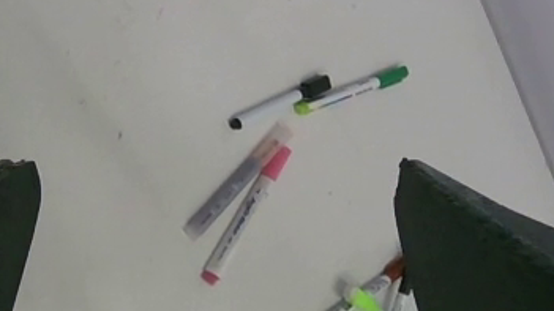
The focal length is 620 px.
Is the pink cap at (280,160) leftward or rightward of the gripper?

Right, I think.

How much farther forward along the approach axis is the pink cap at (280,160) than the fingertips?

Looks like 197 mm.

